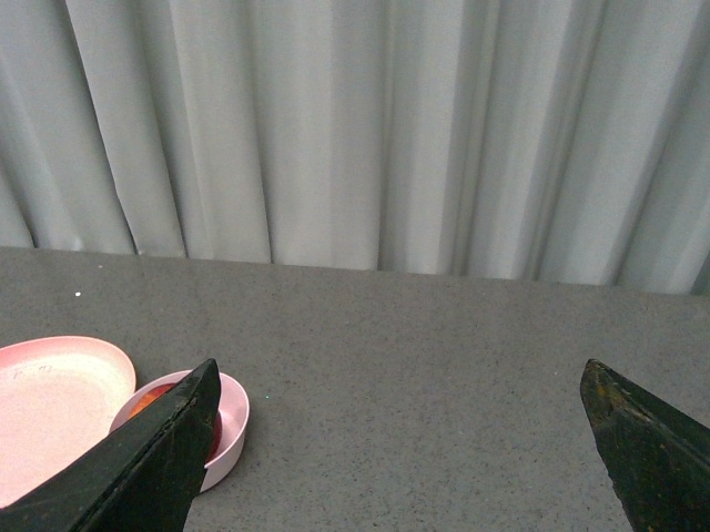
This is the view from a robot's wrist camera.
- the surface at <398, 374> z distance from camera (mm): 512
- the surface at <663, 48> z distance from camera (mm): 538
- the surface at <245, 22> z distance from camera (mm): 550
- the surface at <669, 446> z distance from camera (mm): 74
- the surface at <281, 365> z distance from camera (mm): 523
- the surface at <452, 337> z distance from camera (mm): 571
